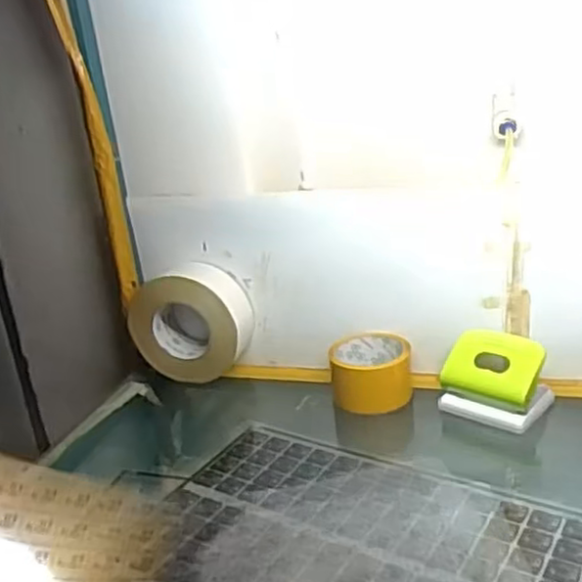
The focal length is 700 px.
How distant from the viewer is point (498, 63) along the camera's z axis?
34.62 inches

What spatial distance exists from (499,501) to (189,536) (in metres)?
0.273

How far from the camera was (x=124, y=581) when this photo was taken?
1.837ft

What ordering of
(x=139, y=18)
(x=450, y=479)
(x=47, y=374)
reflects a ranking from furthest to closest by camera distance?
(x=47, y=374), (x=139, y=18), (x=450, y=479)

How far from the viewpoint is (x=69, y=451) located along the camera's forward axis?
810 mm

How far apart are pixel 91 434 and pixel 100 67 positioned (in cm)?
43.6

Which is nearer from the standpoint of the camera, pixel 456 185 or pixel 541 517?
pixel 541 517

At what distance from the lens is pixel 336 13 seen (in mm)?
934

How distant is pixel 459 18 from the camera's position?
90.4 centimetres

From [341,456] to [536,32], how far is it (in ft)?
1.893

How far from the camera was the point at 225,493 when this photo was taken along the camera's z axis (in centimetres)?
66.3

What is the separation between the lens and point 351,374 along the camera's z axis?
2.568 ft

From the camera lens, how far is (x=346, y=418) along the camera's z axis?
83.9cm

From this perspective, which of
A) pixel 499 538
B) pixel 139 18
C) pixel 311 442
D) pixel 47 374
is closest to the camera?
pixel 499 538

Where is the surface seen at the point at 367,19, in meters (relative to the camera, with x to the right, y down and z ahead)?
(0.101, -0.361, 0.934)

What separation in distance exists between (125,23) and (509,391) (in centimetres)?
60.5

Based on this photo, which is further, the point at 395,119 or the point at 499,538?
the point at 395,119

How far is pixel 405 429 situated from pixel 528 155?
38.4 centimetres

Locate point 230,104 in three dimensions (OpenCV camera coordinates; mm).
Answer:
(-73, -226, 853)

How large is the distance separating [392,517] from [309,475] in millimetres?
106

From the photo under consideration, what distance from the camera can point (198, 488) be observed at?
0.670m

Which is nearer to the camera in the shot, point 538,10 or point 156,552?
point 156,552

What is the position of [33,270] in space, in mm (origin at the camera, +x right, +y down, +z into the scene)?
(-376, -30, 1033)
